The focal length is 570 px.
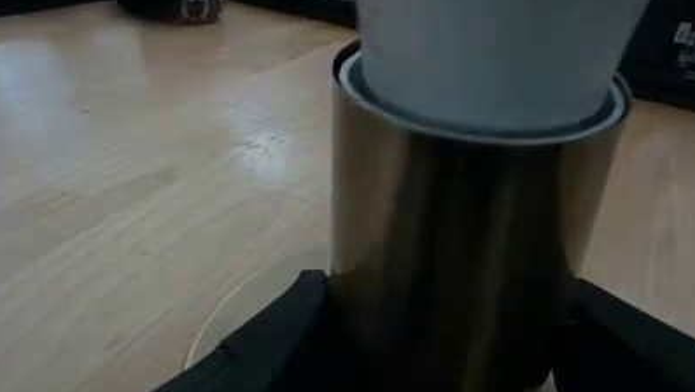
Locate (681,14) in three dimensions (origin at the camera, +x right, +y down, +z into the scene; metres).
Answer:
(0.211, -0.115, 0.341)

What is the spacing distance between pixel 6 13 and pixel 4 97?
5.29 inches

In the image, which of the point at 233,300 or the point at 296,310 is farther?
the point at 233,300

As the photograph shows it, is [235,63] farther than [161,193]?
Yes

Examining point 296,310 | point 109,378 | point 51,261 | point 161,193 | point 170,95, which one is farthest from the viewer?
point 170,95

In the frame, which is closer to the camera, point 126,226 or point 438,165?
point 438,165

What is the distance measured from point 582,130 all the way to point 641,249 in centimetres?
15.0

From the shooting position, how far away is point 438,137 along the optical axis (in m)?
0.072

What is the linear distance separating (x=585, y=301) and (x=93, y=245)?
5.65 inches

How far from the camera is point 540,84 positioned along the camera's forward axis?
0.070 metres

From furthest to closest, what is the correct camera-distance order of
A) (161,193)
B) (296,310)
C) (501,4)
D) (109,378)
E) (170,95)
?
(170,95) > (161,193) > (109,378) > (296,310) > (501,4)

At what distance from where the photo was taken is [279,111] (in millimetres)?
278

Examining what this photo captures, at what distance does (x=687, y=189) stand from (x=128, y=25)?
335 millimetres

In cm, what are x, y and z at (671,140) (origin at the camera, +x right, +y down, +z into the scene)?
(18.0, -3.1, 30.1)

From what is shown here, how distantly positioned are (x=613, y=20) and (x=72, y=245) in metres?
0.160

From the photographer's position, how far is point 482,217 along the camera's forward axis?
7.6 centimetres

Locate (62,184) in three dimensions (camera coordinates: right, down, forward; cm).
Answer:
(-9.8, -0.4, 20.2)

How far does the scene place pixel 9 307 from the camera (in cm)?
15.0

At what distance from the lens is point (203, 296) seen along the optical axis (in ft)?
0.526

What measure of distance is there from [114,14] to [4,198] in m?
0.232

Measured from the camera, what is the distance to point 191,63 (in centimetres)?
32.0

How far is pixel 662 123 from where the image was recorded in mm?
324

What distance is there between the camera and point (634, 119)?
0.327 m
